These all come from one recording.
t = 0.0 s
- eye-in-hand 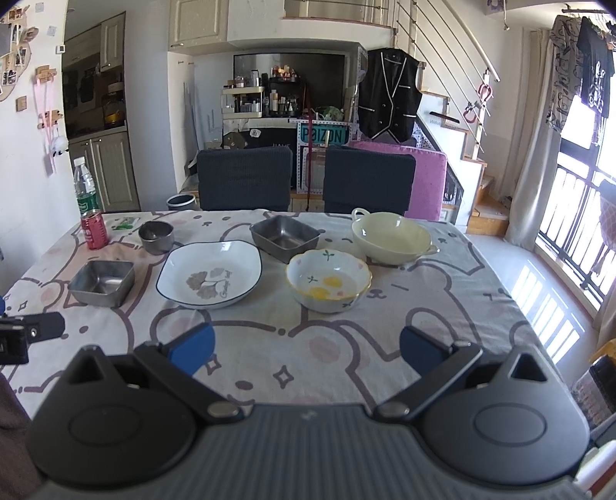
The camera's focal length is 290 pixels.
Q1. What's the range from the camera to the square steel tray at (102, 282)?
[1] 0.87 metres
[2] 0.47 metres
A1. 2

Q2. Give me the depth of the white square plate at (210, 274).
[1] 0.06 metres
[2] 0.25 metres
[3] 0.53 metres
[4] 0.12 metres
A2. 3

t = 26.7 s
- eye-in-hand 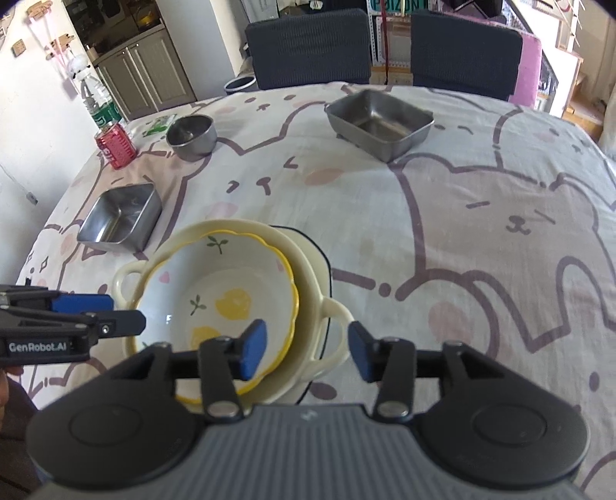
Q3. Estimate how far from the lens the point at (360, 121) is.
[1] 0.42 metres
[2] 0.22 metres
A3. 1

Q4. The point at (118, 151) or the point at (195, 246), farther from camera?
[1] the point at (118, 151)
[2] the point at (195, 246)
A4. 1

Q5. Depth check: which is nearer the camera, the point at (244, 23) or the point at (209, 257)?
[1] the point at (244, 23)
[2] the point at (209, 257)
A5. 2

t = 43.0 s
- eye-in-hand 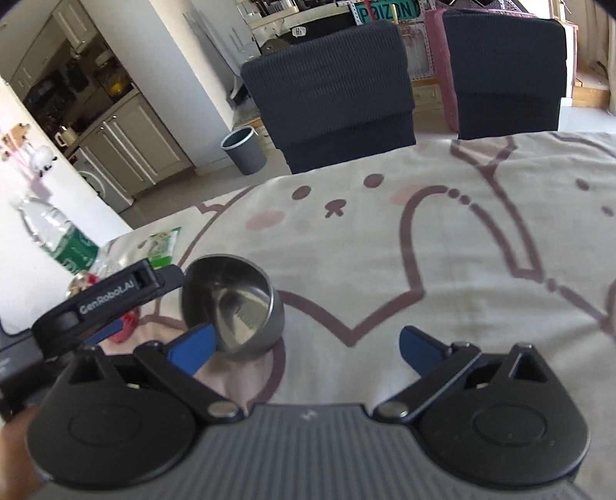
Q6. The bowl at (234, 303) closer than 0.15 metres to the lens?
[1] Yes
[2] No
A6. 2

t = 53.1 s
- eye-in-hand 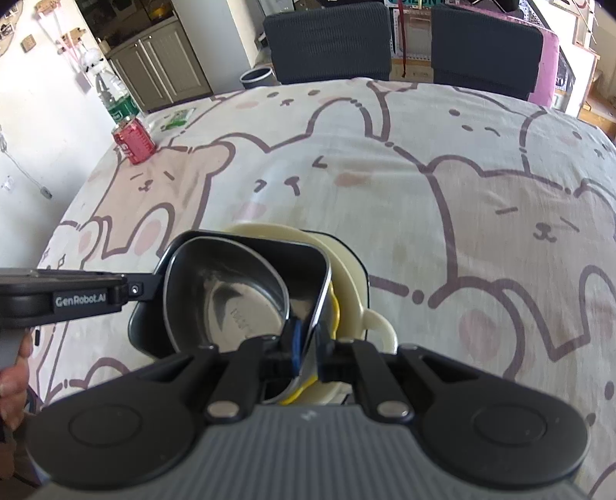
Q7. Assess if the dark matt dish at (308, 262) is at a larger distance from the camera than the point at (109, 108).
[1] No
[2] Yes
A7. 1

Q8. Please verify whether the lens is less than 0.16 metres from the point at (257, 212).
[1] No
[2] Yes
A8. 1

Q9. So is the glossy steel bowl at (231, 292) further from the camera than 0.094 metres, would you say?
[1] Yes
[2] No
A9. 1

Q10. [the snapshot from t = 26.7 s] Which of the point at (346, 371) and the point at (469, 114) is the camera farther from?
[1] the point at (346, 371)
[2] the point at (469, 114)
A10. 2

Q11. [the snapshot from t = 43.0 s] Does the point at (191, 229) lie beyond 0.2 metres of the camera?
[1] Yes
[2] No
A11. 1

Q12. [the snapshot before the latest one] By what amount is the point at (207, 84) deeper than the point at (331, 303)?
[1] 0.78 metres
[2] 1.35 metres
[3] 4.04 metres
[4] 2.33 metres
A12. 2

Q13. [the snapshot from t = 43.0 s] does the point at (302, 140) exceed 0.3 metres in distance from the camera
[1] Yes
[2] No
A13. 1

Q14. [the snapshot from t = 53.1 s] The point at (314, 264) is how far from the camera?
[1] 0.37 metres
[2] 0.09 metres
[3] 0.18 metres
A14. 3

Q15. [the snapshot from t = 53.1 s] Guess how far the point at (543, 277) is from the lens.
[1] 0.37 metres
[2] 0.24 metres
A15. 2

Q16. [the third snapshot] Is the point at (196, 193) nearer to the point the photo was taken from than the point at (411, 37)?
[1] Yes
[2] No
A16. 2

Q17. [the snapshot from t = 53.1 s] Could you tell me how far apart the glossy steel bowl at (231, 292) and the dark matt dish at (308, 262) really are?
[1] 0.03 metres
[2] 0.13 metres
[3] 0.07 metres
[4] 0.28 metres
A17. 3

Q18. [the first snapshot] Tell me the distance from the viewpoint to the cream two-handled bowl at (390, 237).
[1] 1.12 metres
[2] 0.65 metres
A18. 2

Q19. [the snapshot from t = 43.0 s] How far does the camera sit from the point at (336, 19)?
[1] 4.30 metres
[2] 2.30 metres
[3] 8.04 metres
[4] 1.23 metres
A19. 4

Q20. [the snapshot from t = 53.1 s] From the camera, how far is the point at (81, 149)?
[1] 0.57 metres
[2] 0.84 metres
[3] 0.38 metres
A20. 2

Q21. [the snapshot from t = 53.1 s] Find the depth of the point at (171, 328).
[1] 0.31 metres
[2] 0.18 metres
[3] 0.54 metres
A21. 2

